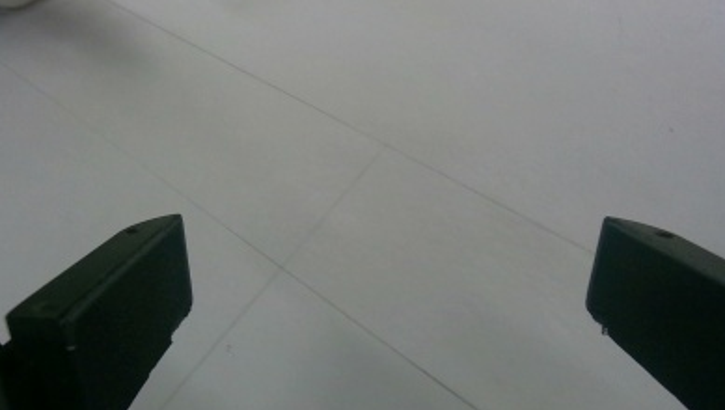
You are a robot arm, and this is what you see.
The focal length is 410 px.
How far does the spot at pixel (71, 60) lie from the point of view of this shot?
[a] 73.9 cm
[b] 29.0 cm
[c] 18.2 cm
[d] 46.3 cm
b
Which is nearer to us in this shot, the spot at pixel (207, 62) or the spot at pixel (660, 172)?
[a] the spot at pixel (660, 172)
[b] the spot at pixel (207, 62)
a
Work out whether the spot at pixel (95, 295) or the spot at pixel (647, 32) is the more distant one.
[a] the spot at pixel (647, 32)
[b] the spot at pixel (95, 295)
a
Please give distance of the spot at pixel (207, 62) from the spot at pixel (647, 32).
[a] 29.7 cm
[b] 57.7 cm
[c] 112.1 cm
a
If I'm looking through this camera, how far away is the spot at pixel (235, 90)?
[a] 26.6 cm
[b] 51.4 cm
[c] 99.3 cm
a
